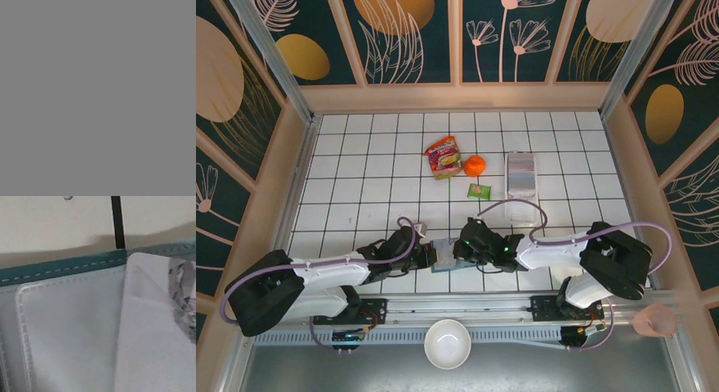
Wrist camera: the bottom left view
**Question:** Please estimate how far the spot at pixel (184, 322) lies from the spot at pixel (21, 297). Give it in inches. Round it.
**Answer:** Approximately 2 in.

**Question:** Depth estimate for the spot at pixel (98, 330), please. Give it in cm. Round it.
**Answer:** Approximately 10 cm.

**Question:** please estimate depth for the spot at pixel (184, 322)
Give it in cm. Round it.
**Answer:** I'd estimate 11 cm.

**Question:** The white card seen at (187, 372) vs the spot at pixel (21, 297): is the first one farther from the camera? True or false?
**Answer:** true

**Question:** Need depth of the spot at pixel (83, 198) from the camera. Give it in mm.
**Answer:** 113 mm, roughly.

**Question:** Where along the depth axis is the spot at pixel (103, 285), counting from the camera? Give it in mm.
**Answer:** Roughly 100 mm.

